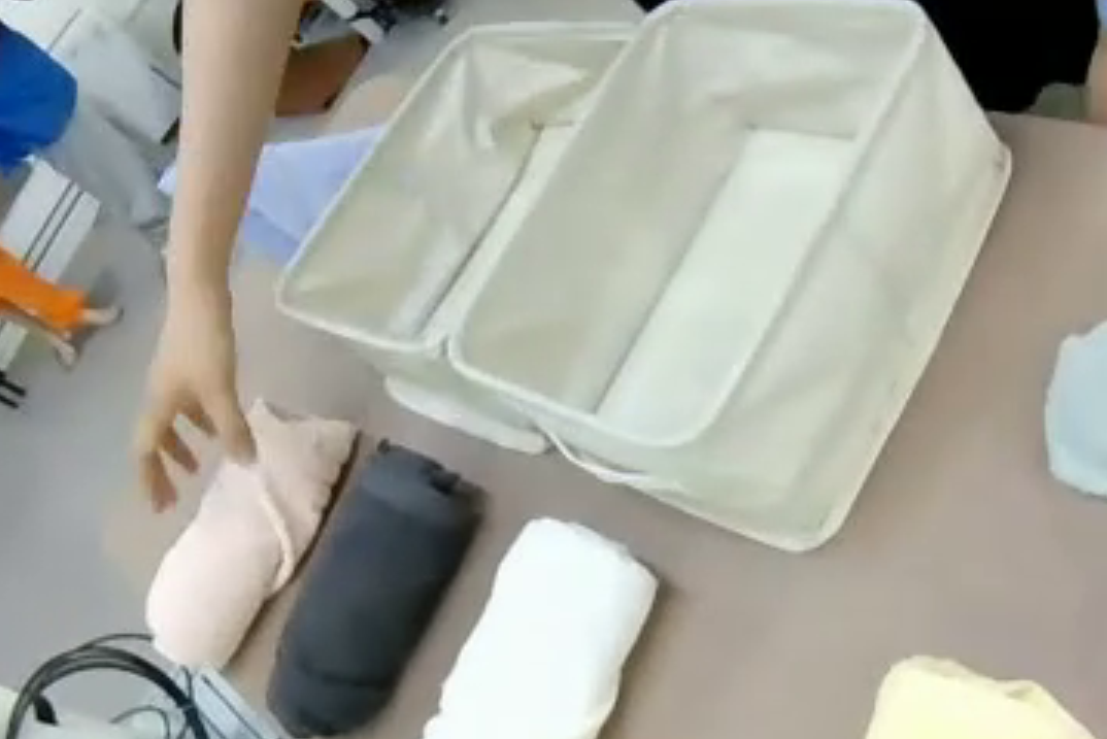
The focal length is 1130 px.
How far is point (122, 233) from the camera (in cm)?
388.8
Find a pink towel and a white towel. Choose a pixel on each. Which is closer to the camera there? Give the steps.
Pink towel: at (264, 508), depth ≈ 86.9 cm
White towel: at (530, 687), depth ≈ 60.9 cm
Comparison: 60.9 < 86.9
Answer: white towel
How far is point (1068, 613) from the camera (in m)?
0.514
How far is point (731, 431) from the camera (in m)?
0.525
